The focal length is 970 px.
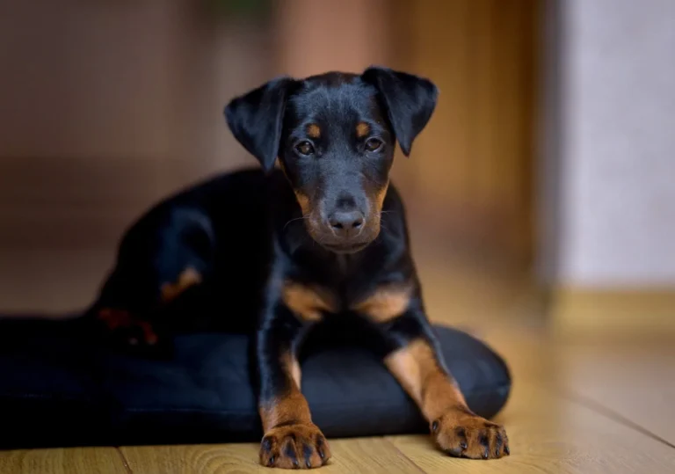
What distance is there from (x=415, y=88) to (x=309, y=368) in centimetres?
74

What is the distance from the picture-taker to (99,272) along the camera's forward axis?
17.6 ft

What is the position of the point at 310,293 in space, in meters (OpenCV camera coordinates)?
(-0.07, 0.14, 2.38)

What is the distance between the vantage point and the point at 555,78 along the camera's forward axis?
472 centimetres

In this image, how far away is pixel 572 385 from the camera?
309 centimetres

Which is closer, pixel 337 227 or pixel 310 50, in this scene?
pixel 337 227

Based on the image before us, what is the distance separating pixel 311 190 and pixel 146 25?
11.6ft

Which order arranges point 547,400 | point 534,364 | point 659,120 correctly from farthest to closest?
point 659,120 → point 534,364 → point 547,400

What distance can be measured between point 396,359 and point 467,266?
3.26 metres

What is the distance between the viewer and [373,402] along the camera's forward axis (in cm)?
233

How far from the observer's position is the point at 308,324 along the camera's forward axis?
2391 millimetres

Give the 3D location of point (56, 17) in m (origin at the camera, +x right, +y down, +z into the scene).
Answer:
(-1.56, -1.22, 5.41)

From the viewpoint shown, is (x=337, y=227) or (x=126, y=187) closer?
(x=337, y=227)

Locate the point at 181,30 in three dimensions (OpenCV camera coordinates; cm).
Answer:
(-88, -116, 546)

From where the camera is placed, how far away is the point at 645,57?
4535 mm

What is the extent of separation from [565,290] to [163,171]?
7.68 ft

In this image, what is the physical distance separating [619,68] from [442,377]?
274cm

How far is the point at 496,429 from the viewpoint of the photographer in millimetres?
2049

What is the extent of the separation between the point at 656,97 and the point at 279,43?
218cm

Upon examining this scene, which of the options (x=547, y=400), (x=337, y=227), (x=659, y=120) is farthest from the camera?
(x=659, y=120)

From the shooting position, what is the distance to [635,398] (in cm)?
286

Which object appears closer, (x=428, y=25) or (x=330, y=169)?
(x=330, y=169)

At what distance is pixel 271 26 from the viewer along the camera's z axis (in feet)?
18.4
